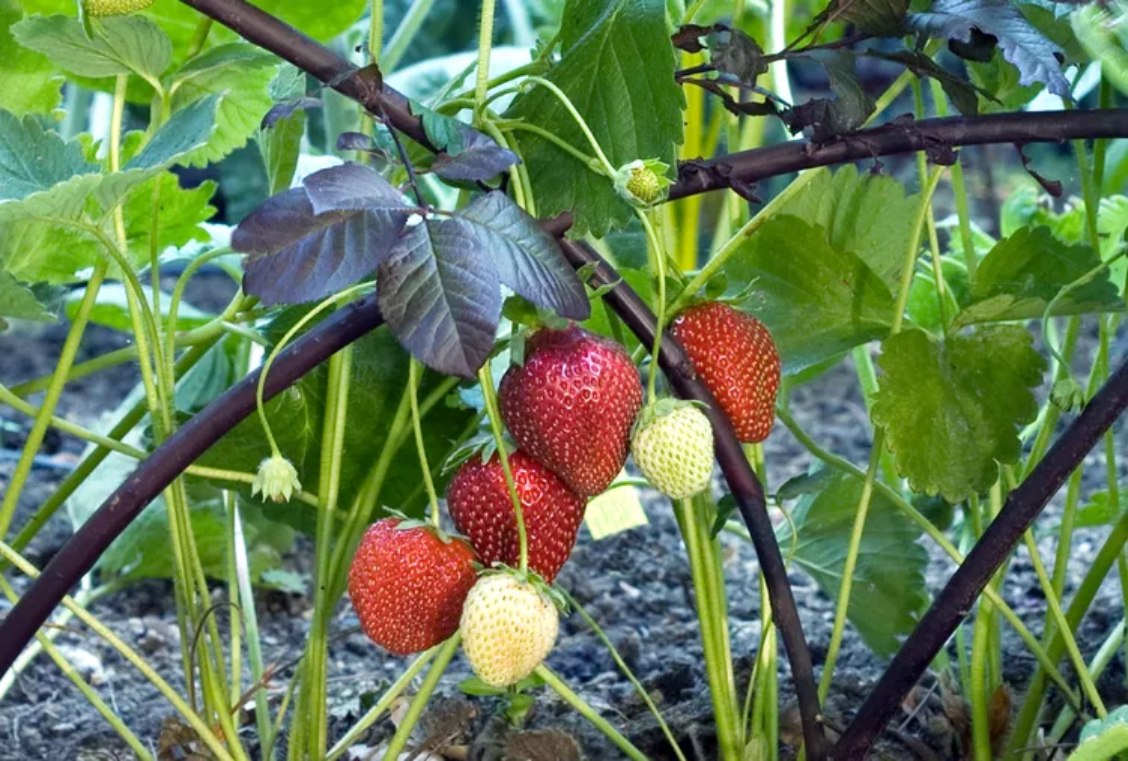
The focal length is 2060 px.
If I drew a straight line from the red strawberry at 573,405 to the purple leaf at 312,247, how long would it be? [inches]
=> approx. 3.3 in
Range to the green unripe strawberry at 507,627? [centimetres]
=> approx. 49.8 cm
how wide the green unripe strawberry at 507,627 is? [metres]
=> approx. 0.023 m
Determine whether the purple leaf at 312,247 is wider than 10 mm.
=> yes
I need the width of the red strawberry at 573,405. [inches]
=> approx. 1.4 in
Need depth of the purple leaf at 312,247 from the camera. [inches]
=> approx. 18.1 in
